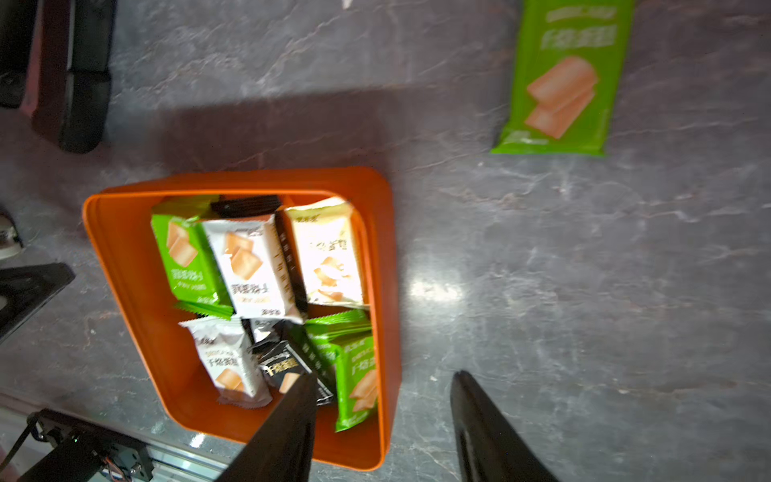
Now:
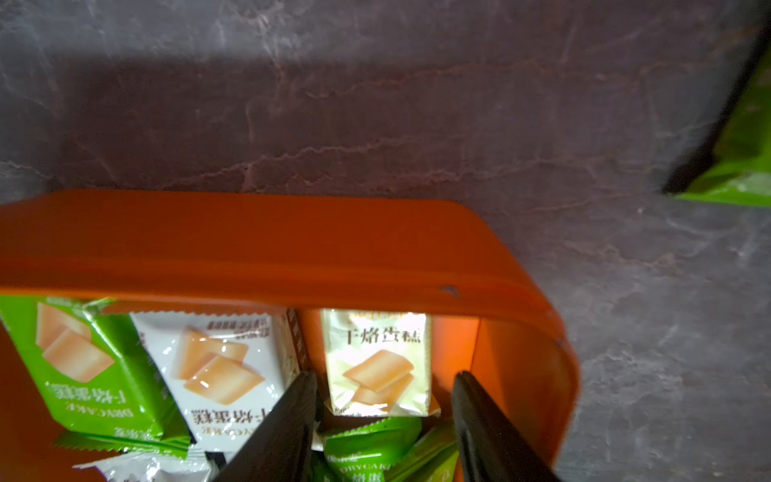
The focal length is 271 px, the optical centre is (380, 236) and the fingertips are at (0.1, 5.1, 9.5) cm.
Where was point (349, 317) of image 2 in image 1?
[306, 230]
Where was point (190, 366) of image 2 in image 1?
[229, 255]
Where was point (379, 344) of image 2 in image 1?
[327, 251]
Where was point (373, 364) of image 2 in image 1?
[325, 265]
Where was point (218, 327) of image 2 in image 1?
[240, 230]
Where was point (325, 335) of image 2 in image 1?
[298, 246]
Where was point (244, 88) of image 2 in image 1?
[255, 115]
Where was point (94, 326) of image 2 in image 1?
[189, 232]
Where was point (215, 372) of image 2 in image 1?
[240, 258]
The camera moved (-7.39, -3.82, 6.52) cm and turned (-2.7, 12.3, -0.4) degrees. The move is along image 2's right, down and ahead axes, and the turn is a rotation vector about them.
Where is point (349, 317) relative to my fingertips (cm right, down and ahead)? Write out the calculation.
In image 1: (306, 230)
Lens distortion: small
With the camera's turn undone = (306, 230) rotated by (2.7, -12.3, 0.4) degrees = (238, 215)
Parallax in x = 238 - 349 = -111 px
Pixels from centre = 238 - 380 = -142 px
Depth = (focal length * move right - pixels from centre * move ahead) / parallax = (271 * (-7.39) - (-142) * 6.52) / (-111) = (-2002.69 - (-925.84)) / (-111) = -1076.85 / (-111) = 9.7 cm
Right of the camera ~ -1.1 cm
Down from the camera ~ 2.7 cm
From the fingertips = (right, down, depth) - fingertips = (-1.1, 2.7, 9.7) - (0.1, 5.1, 9.5) = (-1.2, -2.4, 0.2) cm
Between the fingers? no
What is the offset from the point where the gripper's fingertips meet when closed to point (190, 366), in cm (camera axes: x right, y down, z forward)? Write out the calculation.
In image 1: (229, 255)
Lens distortion: small
With the camera's turn undone = (229, 255) rotated by (2.7, -12.3, 0.4) degrees = (141, 243)
Parallax in y = 243 - 366 = -123 px
Pixels from centre = 243 - 236 = 7 px
Depth = (focal length * move down - pixels from centre * move ahead) / parallax = (271 * (-3.82) - 7 * 6.52) / (-123) = (-1035.22 - 45.64) / (-123) = -1080.86 / (-123) = 8.8 cm
Right of the camera ~ -6.2 cm
Down from the camera ~ 4.0 cm
From the fingertips = (right, down, depth) - fingertips = (-6.2, 4.0, 8.8) - (0.1, 5.1, 9.5) = (-6.3, -1.1, -0.7) cm
Between the fingers? no
